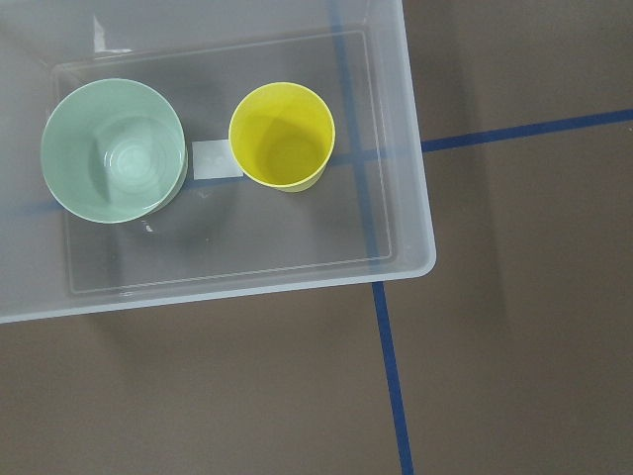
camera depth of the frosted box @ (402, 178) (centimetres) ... 35.9
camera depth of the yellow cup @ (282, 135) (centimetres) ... 41.1
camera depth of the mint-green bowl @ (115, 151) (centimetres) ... 42.2
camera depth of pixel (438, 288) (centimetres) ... 40.2
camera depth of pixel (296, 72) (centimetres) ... 42.2
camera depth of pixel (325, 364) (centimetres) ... 40.1
